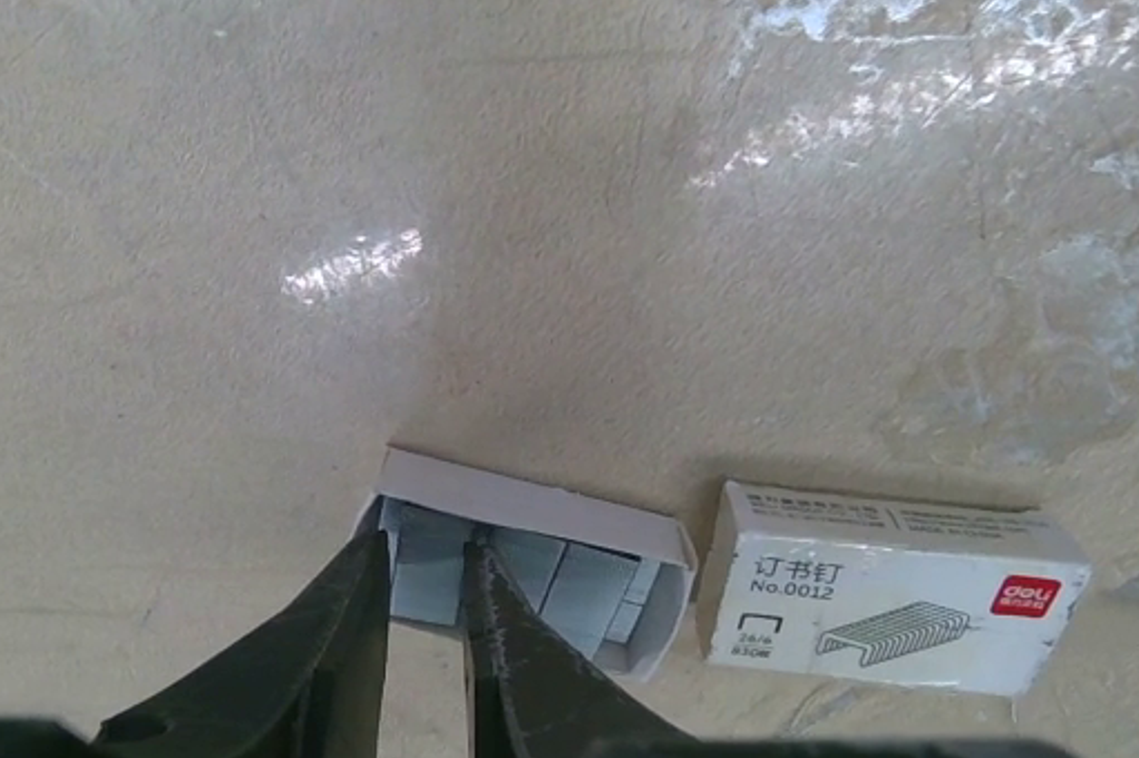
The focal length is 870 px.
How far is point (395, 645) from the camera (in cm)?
18.3
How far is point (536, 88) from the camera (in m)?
0.121
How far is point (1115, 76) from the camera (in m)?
0.110
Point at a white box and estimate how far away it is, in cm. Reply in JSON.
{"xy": [857, 589], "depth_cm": 13.8}
